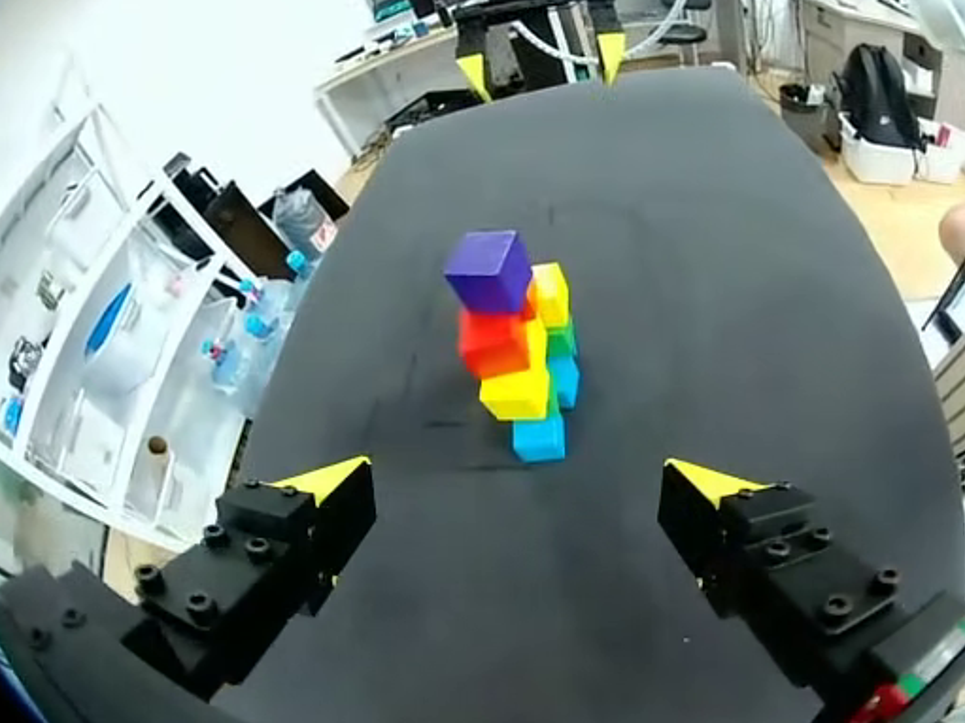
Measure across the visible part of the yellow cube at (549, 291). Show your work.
Actual size ≈ 4.1 cm
Endpoints: (547, 263), (552, 327)
Size in pixels = √((552 − 547)² + (327 − 263)²) = 64 px
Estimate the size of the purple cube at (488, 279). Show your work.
Actual size ≈ 4.1 cm
Endpoints: (488, 231), (488, 312)
Size in pixels = 312 − 231 = 81 px
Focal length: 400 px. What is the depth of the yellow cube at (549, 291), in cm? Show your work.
Depth = focal length × actual size ÷ size in pixels = 400 × 4.1 ÷ 64 = 25.6 cm
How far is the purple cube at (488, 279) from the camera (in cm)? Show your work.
Depth = focal length × actual size ÷ size in pixels = 400 × 4.1 ÷ 81 = 20.2 cm
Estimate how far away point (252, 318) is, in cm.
105.3
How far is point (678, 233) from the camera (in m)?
0.357
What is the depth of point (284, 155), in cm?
214.8
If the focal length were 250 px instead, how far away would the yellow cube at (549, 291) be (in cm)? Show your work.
Depth = focal length × actual size ÷ size in pixels = 250 × 4.1 ÷ 64 = 16.0 cm
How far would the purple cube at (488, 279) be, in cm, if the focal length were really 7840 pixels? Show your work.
Depth = focal length × actual size ÷ size in pixels = 7840 × 4.1 ÷ 81 = 396.8 cm
